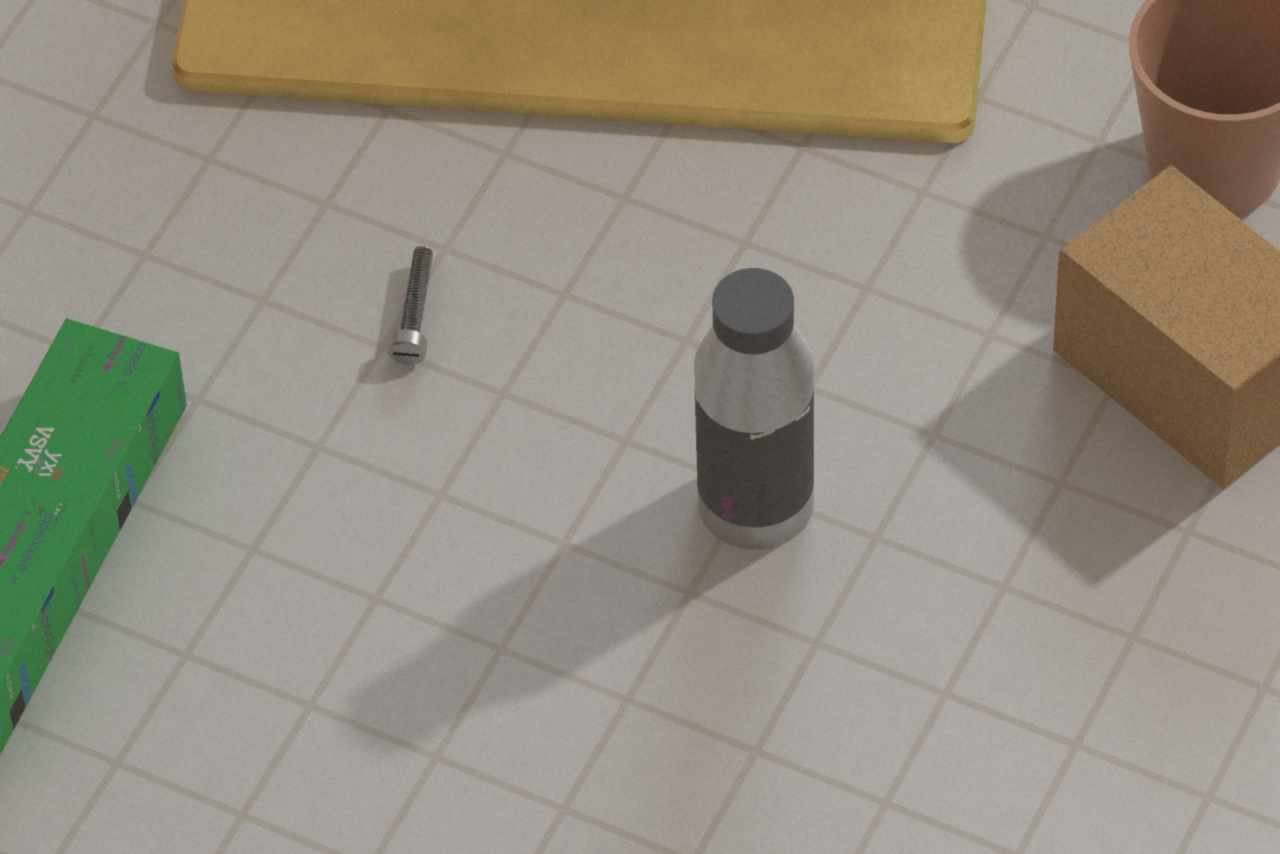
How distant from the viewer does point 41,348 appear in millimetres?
2255

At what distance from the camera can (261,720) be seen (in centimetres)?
215.2

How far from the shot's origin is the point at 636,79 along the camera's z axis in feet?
7.584

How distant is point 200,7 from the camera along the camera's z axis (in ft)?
7.675

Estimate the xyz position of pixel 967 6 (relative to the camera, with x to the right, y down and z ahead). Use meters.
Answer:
(0.133, -0.170, 2.330)

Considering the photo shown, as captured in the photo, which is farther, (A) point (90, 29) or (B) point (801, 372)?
(A) point (90, 29)

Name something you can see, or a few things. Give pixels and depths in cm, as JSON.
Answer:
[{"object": "bottle", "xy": [754, 414], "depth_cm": 212.0}]

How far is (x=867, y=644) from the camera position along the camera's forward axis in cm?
216.5

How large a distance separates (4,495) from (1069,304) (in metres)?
0.413

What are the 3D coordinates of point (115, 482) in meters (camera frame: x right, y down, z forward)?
(-0.199, 0.021, 2.180)

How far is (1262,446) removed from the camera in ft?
7.224

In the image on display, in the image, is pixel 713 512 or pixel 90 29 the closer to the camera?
pixel 713 512

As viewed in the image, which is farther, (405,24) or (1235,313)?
(405,24)

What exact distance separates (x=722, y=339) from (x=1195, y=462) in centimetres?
21.5

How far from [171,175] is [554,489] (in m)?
0.220

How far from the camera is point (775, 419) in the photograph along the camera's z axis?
2.125 metres

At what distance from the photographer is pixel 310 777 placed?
213.6 cm

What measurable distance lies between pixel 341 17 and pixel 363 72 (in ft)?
0.100
